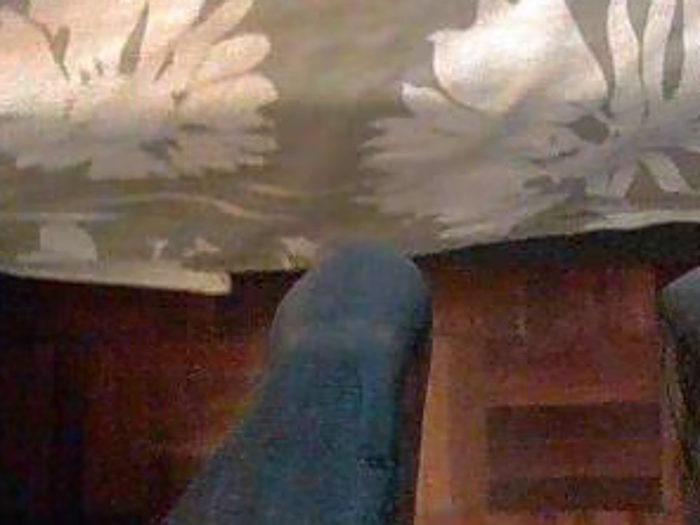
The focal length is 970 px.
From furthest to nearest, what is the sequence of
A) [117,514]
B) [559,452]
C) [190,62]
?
[117,514] → [559,452] → [190,62]

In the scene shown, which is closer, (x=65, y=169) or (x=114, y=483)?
(x=65, y=169)

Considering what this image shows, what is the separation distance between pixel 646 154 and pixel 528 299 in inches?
14.13

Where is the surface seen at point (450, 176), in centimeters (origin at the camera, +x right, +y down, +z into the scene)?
(3.7, -3.2, 34.5)

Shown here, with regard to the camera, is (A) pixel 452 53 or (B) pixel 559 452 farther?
(B) pixel 559 452

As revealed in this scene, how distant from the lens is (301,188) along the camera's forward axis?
0.36 meters

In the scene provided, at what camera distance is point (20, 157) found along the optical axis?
1.174ft

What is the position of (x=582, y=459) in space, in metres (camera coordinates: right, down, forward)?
(0.164, 0.139, 0.652)

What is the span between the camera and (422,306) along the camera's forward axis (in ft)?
0.31

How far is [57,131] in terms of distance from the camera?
1.136 ft

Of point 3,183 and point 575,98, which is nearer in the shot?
point 575,98

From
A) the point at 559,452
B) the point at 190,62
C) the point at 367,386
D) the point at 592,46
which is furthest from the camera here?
the point at 559,452

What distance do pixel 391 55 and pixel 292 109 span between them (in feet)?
0.13

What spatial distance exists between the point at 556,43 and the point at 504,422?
1.392 feet

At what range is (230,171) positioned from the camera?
352mm

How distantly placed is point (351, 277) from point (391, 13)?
22.0 cm

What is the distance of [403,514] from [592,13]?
9.60 inches

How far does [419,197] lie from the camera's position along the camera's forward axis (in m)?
0.37

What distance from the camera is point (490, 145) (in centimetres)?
32.0

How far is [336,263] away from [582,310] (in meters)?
0.58

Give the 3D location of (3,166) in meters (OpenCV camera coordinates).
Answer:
(-0.125, -0.035, 0.364)

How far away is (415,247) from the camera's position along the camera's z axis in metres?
0.45

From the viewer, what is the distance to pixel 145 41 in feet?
1.05
